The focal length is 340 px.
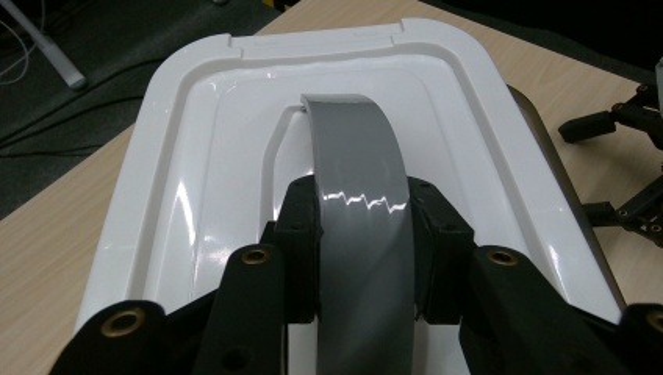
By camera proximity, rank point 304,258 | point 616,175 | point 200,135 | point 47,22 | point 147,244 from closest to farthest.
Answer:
point 304,258, point 147,244, point 200,135, point 616,175, point 47,22

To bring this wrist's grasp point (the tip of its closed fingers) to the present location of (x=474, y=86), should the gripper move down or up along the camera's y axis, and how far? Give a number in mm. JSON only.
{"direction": "up", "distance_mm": 57}

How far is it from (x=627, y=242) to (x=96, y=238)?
19.26 inches

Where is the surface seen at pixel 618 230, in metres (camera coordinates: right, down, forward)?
(0.250, 0.037, 0.293)

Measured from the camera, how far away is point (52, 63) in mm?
1470

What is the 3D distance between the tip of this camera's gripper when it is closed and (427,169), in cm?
5.1

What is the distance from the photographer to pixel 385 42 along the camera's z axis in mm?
185

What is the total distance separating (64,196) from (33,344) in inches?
5.93

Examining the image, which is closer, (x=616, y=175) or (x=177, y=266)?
(x=177, y=266)

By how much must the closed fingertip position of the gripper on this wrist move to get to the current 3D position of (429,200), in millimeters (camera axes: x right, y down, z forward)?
(15, -4, -26)

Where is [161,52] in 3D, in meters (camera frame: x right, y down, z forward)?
(-0.759, -0.606, 1.507)

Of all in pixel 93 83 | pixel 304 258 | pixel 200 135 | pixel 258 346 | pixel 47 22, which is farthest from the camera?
pixel 47 22

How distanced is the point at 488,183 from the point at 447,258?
0.076 meters

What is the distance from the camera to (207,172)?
0.155m

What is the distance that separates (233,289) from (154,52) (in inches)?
69.38

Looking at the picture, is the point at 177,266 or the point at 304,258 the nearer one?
the point at 304,258

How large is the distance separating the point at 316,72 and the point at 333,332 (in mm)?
144

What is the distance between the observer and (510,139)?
0.459ft

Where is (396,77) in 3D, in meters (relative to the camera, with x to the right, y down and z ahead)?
(0.035, -0.059, 0.182)

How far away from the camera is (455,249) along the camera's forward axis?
74 mm

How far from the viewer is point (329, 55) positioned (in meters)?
0.183

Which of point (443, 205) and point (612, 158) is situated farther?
point (612, 158)

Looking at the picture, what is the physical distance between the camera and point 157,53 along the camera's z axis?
1505 millimetres

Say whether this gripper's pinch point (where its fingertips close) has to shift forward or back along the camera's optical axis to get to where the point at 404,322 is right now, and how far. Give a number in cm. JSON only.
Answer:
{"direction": "back", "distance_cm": 3.6}

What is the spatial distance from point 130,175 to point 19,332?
0.918 ft

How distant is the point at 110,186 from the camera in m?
0.366

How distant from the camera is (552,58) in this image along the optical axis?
15.88 inches
